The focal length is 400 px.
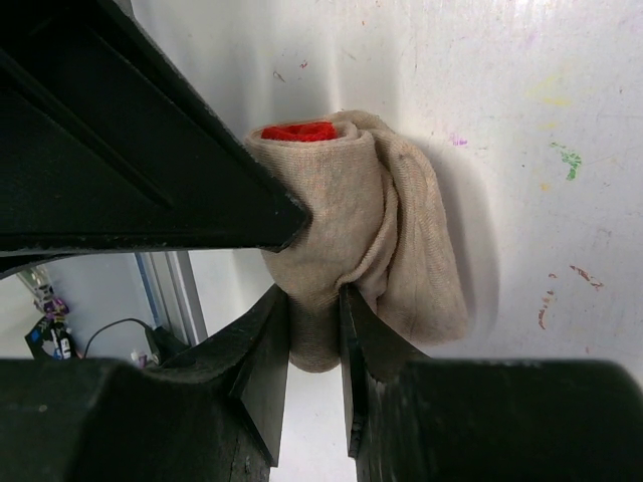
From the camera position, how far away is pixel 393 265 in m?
0.132

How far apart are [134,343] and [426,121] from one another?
429mm

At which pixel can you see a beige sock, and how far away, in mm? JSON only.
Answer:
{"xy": [372, 231], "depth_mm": 121}

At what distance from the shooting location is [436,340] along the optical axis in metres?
0.133

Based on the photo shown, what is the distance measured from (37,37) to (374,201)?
0.288 feet

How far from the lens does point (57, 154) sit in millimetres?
83

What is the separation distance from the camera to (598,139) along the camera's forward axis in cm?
9.3

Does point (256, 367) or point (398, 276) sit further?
point (398, 276)

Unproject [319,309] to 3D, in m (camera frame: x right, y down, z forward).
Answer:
(-0.003, 0.023, 0.130)

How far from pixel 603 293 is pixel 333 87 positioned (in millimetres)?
105

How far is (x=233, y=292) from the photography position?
0.241 metres

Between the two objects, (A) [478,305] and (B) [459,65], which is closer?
(B) [459,65]

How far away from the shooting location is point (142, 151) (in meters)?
0.091

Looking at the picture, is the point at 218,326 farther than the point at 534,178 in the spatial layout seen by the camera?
Yes

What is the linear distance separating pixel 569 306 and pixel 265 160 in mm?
95

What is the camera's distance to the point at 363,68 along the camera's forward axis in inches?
5.04

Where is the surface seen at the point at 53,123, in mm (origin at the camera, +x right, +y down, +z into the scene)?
(-58, -24, 82)

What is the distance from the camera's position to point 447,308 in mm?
125
